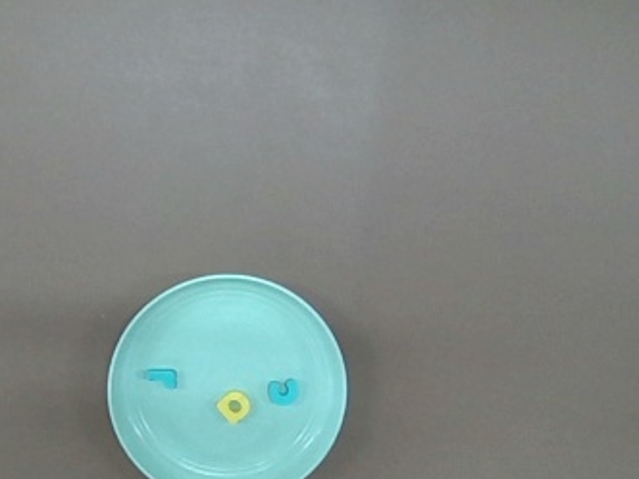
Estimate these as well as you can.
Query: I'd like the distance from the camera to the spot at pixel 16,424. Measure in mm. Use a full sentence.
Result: Along the camera's viewing axis, the spot at pixel 16,424 is 611 mm out.
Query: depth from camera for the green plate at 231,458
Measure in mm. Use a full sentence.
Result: Relative to the camera, the green plate at 231,458 sits at a depth of 633 mm.
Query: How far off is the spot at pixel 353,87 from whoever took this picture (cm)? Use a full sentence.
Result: Relative to the camera, the spot at pixel 353,87 sits at a depth of 62.4 cm.
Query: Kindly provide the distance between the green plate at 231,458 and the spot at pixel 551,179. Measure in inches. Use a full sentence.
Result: The direct distance between the green plate at 231,458 and the spot at pixel 551,179 works out to 14.1 in.
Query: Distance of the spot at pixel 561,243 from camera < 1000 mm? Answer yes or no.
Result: yes
